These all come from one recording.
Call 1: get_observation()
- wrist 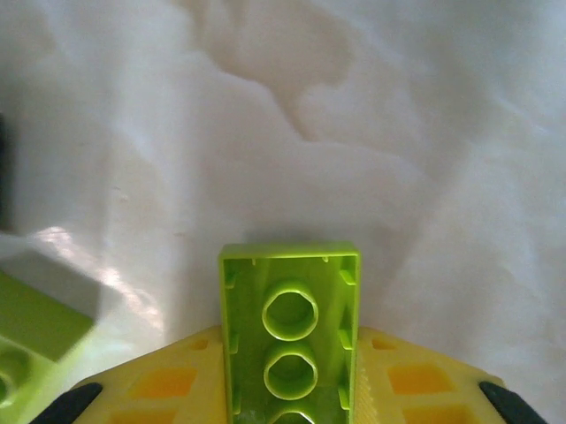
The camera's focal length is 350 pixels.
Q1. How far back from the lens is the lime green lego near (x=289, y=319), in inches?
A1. 3.4 inches

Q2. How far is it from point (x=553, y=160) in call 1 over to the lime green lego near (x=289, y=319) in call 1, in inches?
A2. 3.3 inches

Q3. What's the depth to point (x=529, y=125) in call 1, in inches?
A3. 3.6 inches

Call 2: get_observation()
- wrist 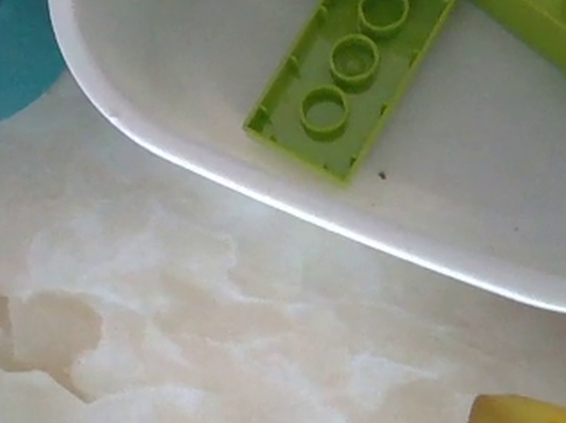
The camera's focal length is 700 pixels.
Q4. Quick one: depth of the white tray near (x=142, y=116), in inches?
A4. 5.5 inches

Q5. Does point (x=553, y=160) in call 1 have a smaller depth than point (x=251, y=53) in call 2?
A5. yes

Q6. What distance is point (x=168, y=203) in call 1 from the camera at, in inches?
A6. 3.5 inches

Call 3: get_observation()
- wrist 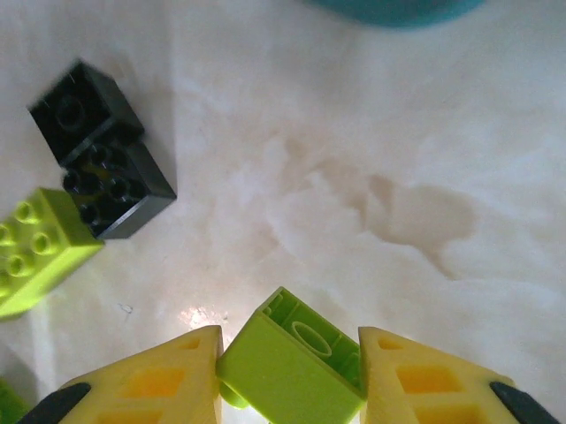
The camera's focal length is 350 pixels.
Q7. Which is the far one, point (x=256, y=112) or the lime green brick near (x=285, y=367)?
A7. point (x=256, y=112)

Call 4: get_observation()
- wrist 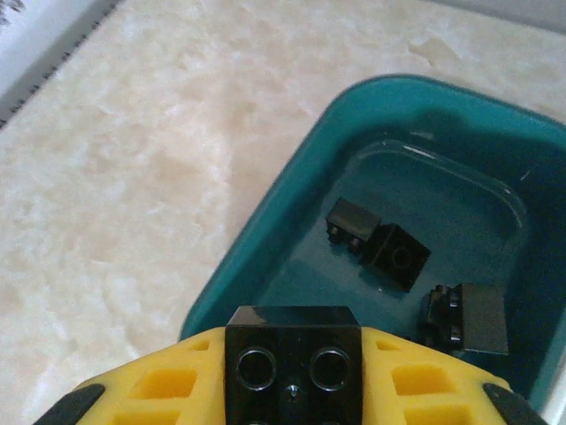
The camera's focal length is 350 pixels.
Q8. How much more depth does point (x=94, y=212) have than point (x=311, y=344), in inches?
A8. 9.3 inches

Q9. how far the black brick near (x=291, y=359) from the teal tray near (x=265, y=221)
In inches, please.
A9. 5.6 inches

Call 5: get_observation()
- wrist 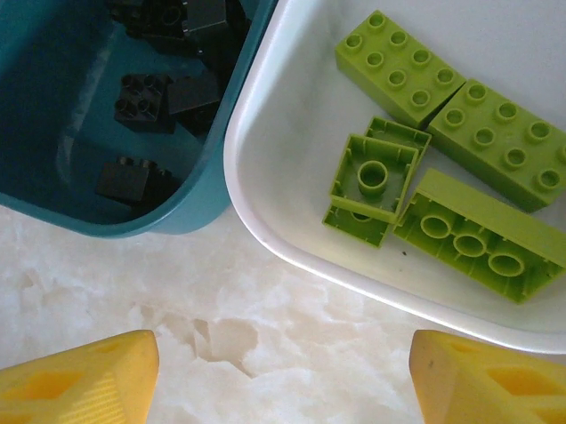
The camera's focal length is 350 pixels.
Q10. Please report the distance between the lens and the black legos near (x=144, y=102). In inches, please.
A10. 8.4 inches

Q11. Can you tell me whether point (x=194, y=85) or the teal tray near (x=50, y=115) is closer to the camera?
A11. point (x=194, y=85)

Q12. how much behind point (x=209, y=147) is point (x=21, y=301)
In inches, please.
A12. 3.4 inches

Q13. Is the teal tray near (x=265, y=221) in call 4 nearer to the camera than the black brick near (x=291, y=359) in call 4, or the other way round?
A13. the black brick

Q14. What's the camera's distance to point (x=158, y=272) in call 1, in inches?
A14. 3.6 inches

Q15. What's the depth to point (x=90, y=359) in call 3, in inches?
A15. 6.2 inches

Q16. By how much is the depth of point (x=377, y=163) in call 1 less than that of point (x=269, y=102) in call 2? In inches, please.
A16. 3.9 inches

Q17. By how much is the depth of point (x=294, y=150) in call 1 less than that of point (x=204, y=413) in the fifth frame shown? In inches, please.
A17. 3.9 inches

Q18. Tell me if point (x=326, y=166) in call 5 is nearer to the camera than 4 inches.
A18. no

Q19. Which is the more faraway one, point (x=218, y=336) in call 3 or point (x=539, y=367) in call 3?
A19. point (x=539, y=367) in call 3

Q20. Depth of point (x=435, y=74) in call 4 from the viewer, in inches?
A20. 11.8 inches

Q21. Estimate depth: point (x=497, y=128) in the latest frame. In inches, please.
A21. 6.4 inches

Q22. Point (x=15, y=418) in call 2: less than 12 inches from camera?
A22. yes

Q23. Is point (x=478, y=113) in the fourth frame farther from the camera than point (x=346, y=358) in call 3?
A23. yes

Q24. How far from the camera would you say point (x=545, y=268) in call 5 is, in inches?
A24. 5.4 inches

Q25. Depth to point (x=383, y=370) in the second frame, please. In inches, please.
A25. 7.5 inches

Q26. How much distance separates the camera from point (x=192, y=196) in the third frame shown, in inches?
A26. 5.8 inches

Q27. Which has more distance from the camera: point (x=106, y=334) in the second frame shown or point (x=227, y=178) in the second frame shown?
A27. point (x=106, y=334) in the second frame shown

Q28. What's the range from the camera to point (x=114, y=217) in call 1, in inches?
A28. 3.5 inches

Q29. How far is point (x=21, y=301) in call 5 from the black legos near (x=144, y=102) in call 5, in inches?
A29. 6.2 inches

